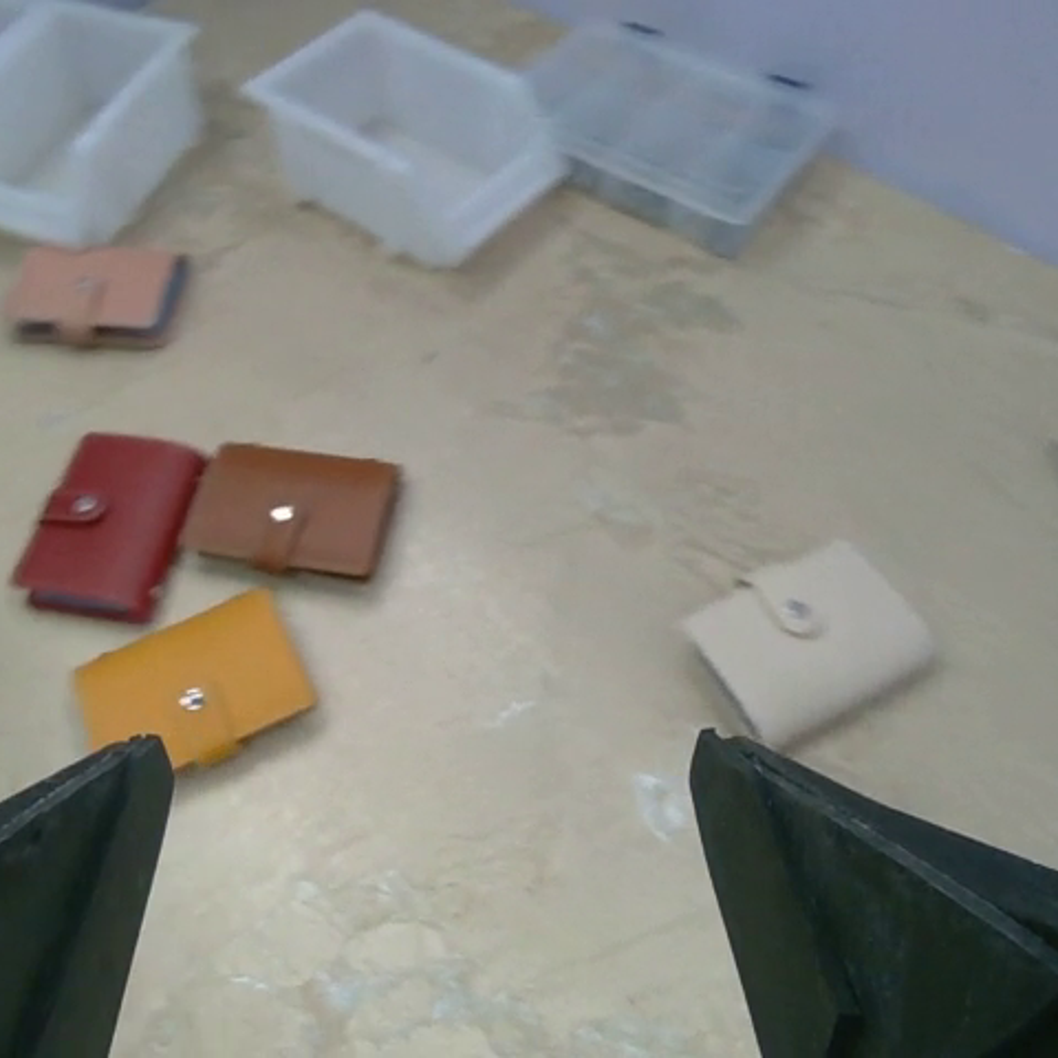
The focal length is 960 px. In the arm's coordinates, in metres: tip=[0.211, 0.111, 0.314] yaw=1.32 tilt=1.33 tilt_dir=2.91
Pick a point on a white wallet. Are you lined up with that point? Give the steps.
White wallet: pixel (814, 640)
Spot straight below the gripper: (481, 1035)
Error right in the image: about 0.166 m
Error up in the image: about 0.164 m
Image right, in the arm's axes = (cos(yaw), sin(yaw)) = (cos(1.32), sin(1.32)) = (0.248, 0.969)
Image up, in the arm's axes = (-sin(yaw), cos(yaw)) = (-0.969, 0.248)
Move = error right * image right + error up * image up = 0.166 * (0.248, 0.969) + 0.164 * (-0.969, 0.248) = (-0.118, 0.202) m
Goal = tip + move = (0.211, 0.111) + (-0.118, 0.202) = (0.093, 0.313) m
Length of the move = sqrt((-0.118)^2 + 0.202^2) = 0.234 m
Lined up (within 0.02 m)? 0.234 >= 0.02, so no
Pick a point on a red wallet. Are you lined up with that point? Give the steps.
Red wallet: pixel (100, 552)
Spot straight below the gripper: (481, 1035)
Error right in the image: about -0.194 m
Error up in the image: about 0.231 m
Image right, in the arm's axes = (cos(yaw), sin(yaw)) = (cos(1.32), sin(1.32)) = (0.248, 0.969)
Image up, in the arm's axes = (-sin(yaw), cos(yaw)) = (-0.969, 0.248)
Move = error right * image right + error up * image up = -0.194 * (0.248, 0.969) + 0.231 * (-0.969, 0.248) = (-0.272, -0.131) m
Goal = tip + move = (0.211, 0.111) + (-0.272, -0.131) = (-0.061, -0.020) m
Length of the move = sqrt((-0.272)^2 + (-0.131)^2) = 0.302 m
Lined up (within 0.02 m)? 0.302 >= 0.02, so no
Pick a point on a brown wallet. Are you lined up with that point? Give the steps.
Brown wallet: pixel (287, 512)
Spot straight below the gripper: (481, 1035)
Error right in the image: about -0.095 m
Error up in the image: about 0.249 m
Image right, in the arm's axes = (cos(yaw), sin(yaw)) = (cos(1.32), sin(1.32)) = (0.248, 0.969)
Image up, in the arm's axes = (-sin(yaw), cos(yaw)) = (-0.969, 0.248)
Move = error right * image right + error up * image up = -0.095 * (0.248, 0.969) + 0.249 * (-0.969, 0.248) = (-0.265, -0.030) m
Goal = tip + move = (0.211, 0.111) + (-0.265, -0.030) = (-0.054, 0.081) m
Length of the move = sqrt((-0.265)^2 + (-0.030)^2) = 0.267 m
Lined up (within 0.02 m)? 0.267 >= 0.02, so no
